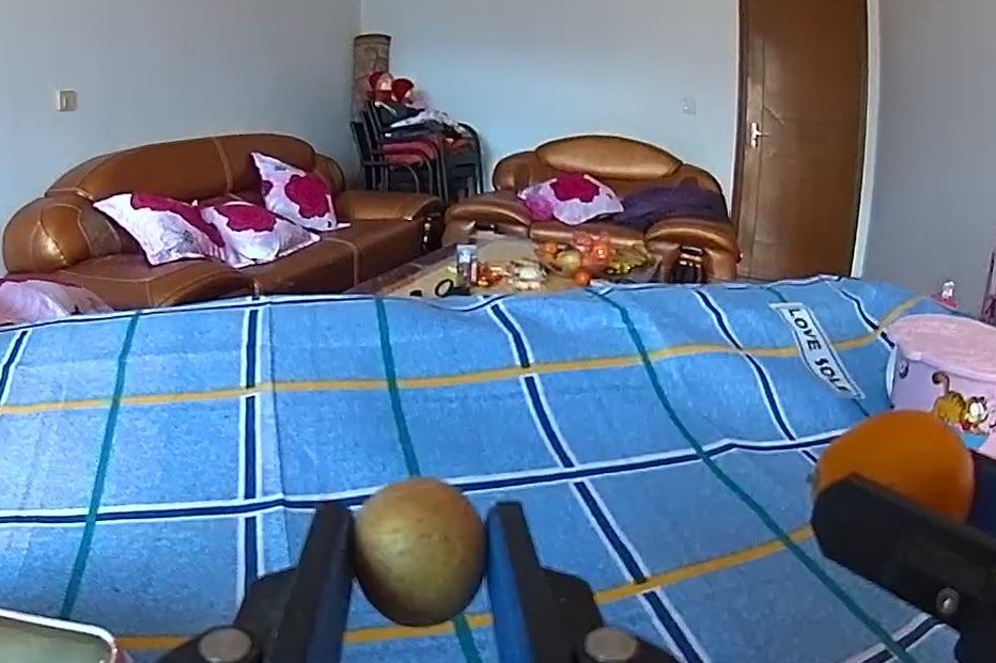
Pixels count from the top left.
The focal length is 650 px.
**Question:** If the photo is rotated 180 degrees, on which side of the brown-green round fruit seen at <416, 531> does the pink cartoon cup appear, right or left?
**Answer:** left

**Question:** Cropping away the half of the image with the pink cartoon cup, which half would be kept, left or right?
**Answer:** left

